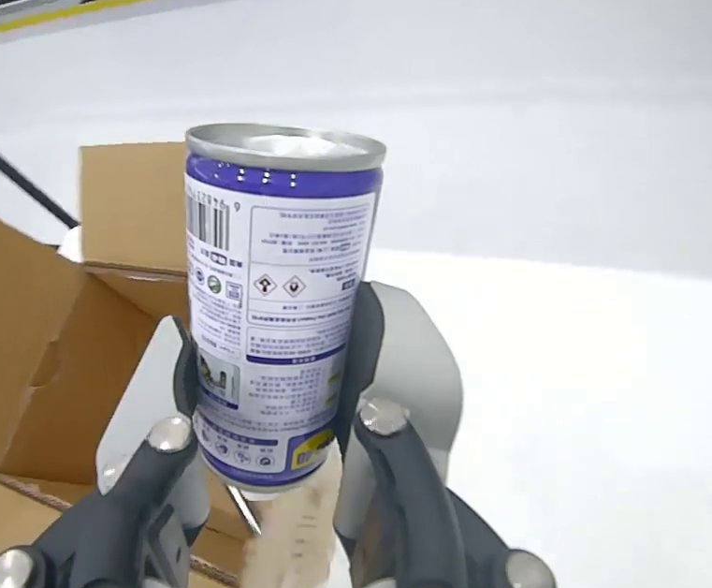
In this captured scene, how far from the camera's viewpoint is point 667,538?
1.314 feet

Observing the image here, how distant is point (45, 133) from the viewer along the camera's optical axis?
1.870 m

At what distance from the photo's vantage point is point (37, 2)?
8.219ft

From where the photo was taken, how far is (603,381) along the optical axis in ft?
1.512

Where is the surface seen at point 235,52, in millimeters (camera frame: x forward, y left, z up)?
(1869, 523, 1028)

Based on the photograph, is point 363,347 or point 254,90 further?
point 254,90

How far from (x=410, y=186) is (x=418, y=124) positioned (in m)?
0.254

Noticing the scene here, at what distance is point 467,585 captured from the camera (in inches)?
2.52

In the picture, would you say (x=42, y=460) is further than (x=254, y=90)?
No

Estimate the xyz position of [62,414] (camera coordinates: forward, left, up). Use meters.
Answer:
(0.437, 0.312, -0.132)

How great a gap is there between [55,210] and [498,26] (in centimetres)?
156.8

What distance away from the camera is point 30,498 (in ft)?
1.121

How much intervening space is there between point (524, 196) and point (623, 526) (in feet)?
3.387

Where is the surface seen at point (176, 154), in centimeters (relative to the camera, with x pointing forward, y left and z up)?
(39.9, 16.8, 12.6)

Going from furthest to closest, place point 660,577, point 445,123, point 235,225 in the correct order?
point 445,123, point 660,577, point 235,225

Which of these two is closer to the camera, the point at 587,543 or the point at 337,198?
the point at 337,198

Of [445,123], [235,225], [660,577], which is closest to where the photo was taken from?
[235,225]

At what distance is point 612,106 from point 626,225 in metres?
0.416

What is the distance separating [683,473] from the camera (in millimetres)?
418

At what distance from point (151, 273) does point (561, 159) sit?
4.099 feet

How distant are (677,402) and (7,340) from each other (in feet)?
2.074

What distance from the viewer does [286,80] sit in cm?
172.5

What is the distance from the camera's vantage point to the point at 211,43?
193.8 centimetres
